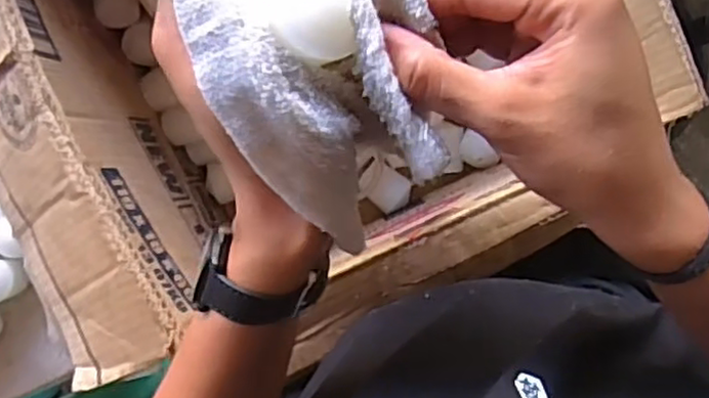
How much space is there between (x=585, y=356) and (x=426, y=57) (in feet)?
0.529

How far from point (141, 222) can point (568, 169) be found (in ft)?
1.068

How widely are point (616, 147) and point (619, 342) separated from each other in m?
0.147

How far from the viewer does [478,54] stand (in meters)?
0.293

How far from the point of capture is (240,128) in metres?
0.243

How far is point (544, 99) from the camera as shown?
0.749 feet

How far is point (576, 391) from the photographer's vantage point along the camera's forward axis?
0.284 m

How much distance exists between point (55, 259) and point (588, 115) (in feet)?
1.105

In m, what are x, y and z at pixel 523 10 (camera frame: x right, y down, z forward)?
(0.059, -0.066, 0.230)

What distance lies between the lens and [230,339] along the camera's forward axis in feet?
0.969

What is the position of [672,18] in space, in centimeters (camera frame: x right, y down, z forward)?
(19.5, -11.0, 39.5)

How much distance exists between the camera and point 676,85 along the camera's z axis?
1.321 ft

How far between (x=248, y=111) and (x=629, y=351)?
0.776ft

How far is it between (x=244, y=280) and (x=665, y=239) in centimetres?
16.2

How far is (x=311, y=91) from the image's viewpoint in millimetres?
247

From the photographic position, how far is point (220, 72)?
9.29 inches

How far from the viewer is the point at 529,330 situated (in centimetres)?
32.7

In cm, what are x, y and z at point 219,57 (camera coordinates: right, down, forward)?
(-4.4, -4.8, 23.5)
